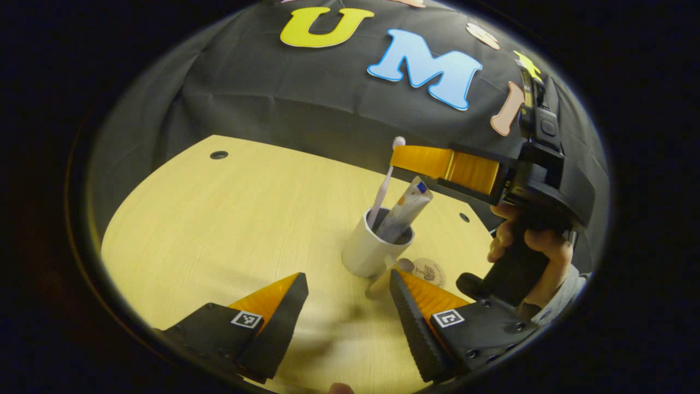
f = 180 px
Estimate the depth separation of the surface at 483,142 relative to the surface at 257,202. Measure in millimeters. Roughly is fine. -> 220 mm
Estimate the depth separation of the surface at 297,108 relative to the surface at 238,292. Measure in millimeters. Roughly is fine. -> 345 mm
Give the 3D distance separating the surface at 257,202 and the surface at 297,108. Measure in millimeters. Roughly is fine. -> 423 mm
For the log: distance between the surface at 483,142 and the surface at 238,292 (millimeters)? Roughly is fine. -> 938 mm
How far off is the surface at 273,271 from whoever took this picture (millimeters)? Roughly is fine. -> 234 mm
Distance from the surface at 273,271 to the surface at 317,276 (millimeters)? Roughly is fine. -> 71 mm
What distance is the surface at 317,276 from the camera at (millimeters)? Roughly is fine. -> 256 mm
